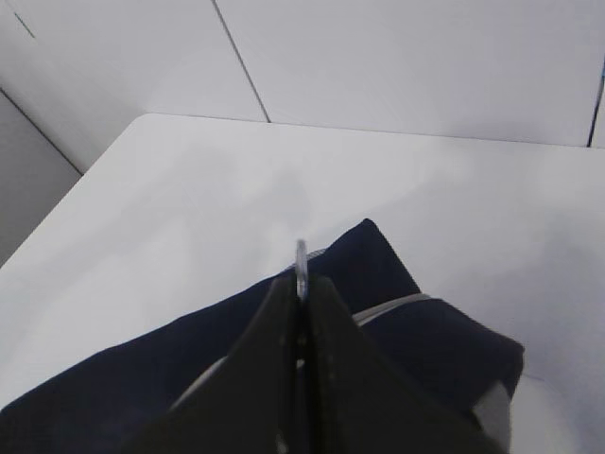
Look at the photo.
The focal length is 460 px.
How far is pixel x=218, y=122 from me, looking through this camera, in cm? Tell me briefly.
Somewhere near 74.2cm.

Is pixel x=79, y=59 nearer the camera than pixel x=501, y=144 is?
No

Is pixel x=181, y=136 less than 100cm out from the lens?
Yes

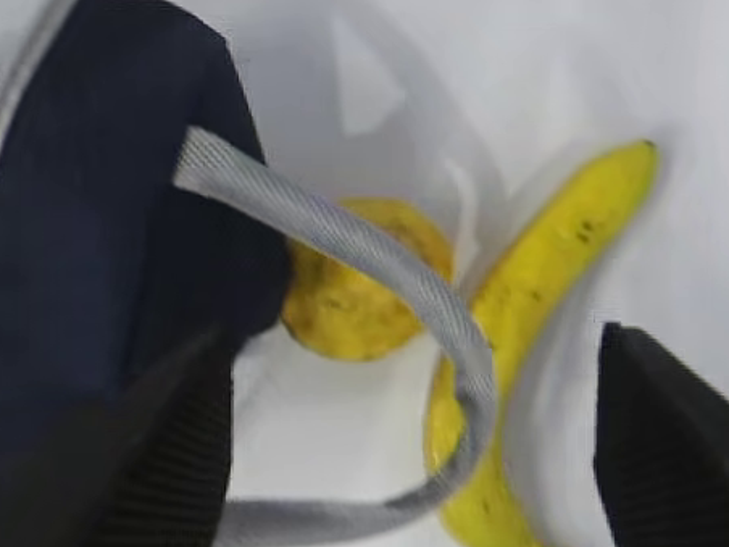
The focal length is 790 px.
How far is pixel x=279, y=383 from me, looking through this camera, in cm? Tell me briefly.
Somewhere near 34.2cm.

Is pixel x=339, y=144 less than 10cm out from the lens?
No

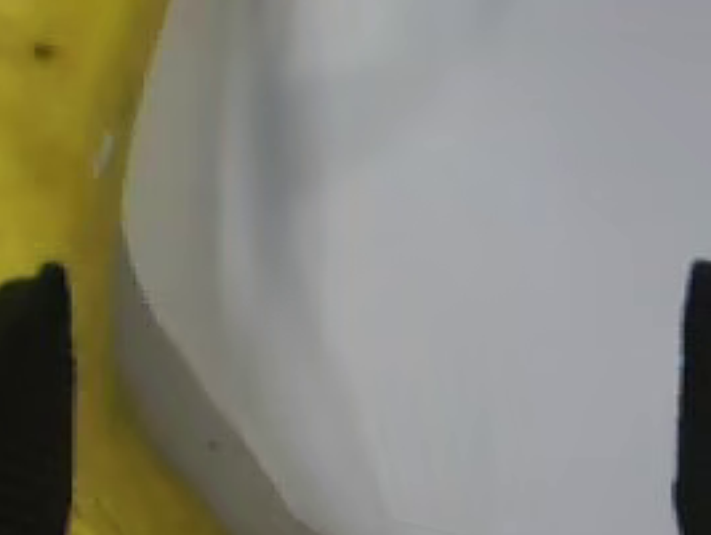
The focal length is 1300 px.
How far is pixel x=187, y=405 from me, looking through this camera, in cm? Tell me briefly.
Somewhere near 25.3cm.

Is pixel x=470, y=310 less than 31cm out from the lens?
Yes

